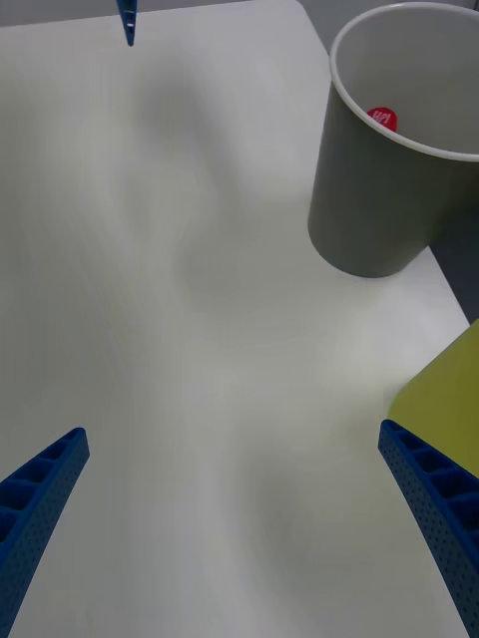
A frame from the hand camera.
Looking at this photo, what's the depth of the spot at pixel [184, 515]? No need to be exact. 40 cm
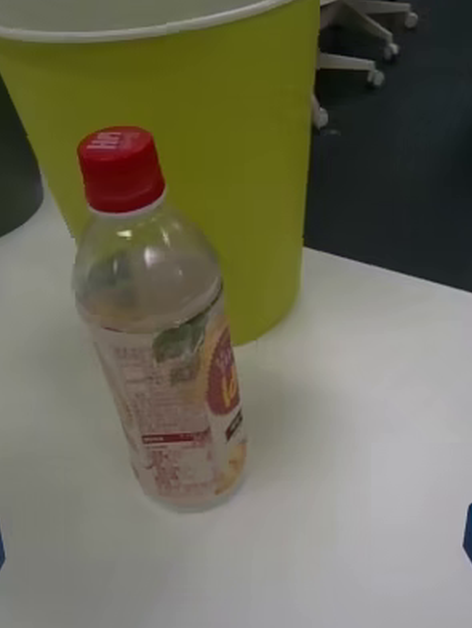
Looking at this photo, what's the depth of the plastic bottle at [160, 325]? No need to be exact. 26 cm
